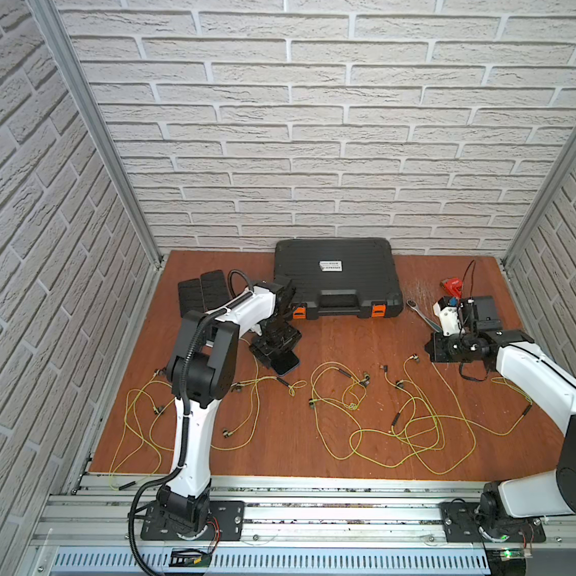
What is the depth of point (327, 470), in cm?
82.4
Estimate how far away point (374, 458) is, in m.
0.840
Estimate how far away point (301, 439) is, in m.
0.867
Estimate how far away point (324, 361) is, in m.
0.995
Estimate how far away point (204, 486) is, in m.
0.667
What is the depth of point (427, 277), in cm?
119.7
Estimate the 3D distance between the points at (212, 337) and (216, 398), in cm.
10.2
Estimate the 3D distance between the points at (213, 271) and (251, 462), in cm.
60.5
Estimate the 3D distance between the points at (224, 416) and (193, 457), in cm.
28.1
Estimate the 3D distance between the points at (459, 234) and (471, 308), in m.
0.553
